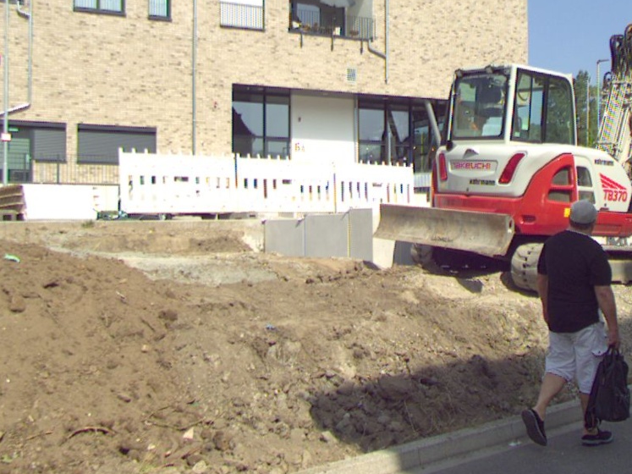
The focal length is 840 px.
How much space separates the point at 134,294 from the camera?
6.56 meters

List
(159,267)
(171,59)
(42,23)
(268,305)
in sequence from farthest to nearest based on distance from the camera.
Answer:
(171,59) > (42,23) > (159,267) > (268,305)

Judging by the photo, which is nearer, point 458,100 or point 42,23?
point 458,100

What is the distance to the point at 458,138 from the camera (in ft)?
34.5

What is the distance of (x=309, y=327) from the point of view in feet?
22.8

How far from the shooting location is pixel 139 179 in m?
13.0

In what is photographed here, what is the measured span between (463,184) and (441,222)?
0.58 meters

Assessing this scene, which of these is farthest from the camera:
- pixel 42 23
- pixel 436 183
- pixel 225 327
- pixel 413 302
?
pixel 42 23

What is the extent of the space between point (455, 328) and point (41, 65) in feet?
85.1

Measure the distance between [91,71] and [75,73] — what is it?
577mm

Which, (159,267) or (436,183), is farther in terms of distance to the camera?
(436,183)

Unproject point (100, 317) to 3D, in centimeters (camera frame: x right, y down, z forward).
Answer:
(-158, 57, 617)

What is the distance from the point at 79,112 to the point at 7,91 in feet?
8.40

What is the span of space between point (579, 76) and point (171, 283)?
236 inches

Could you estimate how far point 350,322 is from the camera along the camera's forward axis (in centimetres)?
671

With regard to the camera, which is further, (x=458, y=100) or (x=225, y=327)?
(x=458, y=100)

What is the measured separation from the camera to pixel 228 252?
11071 millimetres

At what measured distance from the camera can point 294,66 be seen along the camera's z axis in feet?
112

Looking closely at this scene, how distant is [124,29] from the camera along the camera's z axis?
31094 millimetres

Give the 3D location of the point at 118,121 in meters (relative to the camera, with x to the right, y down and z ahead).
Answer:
(-7.34, -4.12, 31.02)

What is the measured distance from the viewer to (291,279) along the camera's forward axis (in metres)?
8.21

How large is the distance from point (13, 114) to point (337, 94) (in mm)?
14104

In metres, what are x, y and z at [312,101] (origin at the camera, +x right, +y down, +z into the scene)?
(-0.17, -5.73, 36.67)
